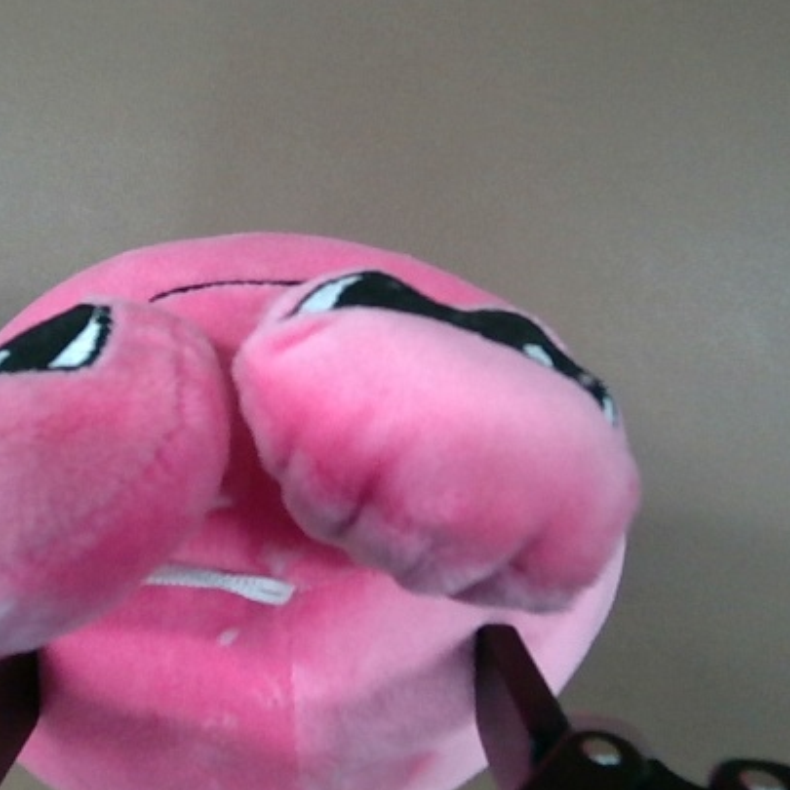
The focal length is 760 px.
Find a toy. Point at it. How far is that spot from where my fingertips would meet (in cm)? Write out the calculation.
Where the fingertips would meet: at (265, 644), depth ≈ 16.4 cm
Toy: at (246, 474), depth ≈ 12.6 cm
Ahead = object depth - fingertip depth = 12.6 - 16.4 = -3.8 cm
Right of the fingertips ≈ -0.1 cm
Down from the fingertips ≈ -4.2 cm
Distance = √(ahead² + right² + down²) = √((-3.8)² + (-0.1)² + (-4.2)²) = 5.7 cm
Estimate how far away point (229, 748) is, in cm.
13.7
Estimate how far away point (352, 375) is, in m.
0.097
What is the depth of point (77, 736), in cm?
14.6
